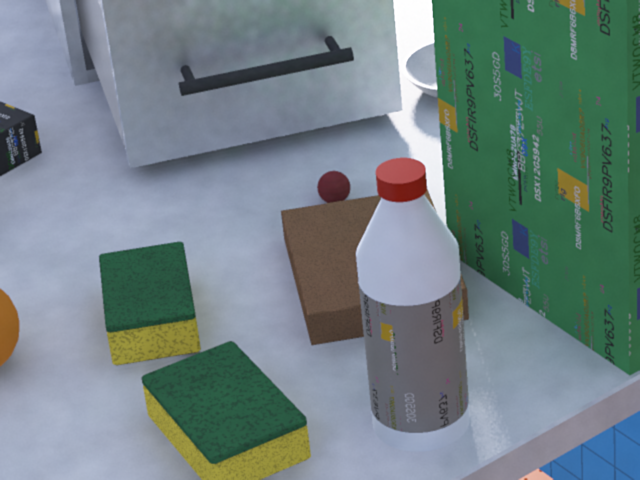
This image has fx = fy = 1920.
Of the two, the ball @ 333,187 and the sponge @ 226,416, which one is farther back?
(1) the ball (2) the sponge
1
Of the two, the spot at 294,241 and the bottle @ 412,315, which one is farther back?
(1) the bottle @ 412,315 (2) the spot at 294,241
2
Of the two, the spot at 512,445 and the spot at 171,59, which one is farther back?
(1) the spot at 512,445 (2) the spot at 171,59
2
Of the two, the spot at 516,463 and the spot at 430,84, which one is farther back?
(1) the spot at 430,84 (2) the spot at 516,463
1
